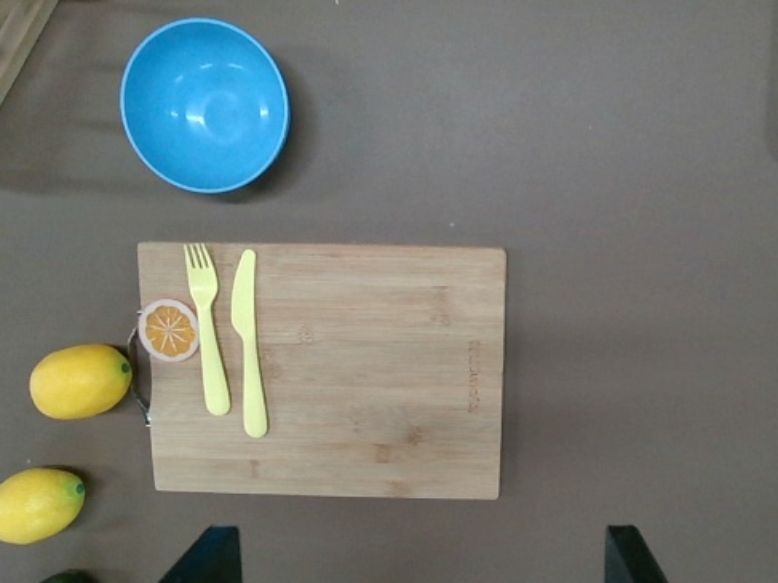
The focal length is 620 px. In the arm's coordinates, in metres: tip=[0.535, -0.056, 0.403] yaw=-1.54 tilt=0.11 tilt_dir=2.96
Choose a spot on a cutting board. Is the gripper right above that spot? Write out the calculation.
Cutting board: at (382, 337)
Spot straight below the gripper: (462, 288)
Offset right in the picture ≈ -0.072 m
Offset up in the picture ≈ -0.043 m
Picture right, in the arm's axes = (cos(yaw), sin(yaw)) = (cos(-1.54), sin(-1.54)) = (0.031, -1.000)
Picture up, in the arm's axes = (-sin(yaw), cos(yaw)) = (1.000, 0.031)
Move = offset right · picture right + offset up · picture up = -0.072 · (0.031, -1.000) + (-0.043) · (1.000, 0.031) = (-0.045, 0.071) m
Target = tip + move = (0.535, -0.056) + (-0.045, 0.071) = (0.490, 0.015) m
Length of the move = √((-0.045)² + 0.071²) = 0.084 m
Lined up (within 0.02 m)? 0.084 ≥ 0.02, so no
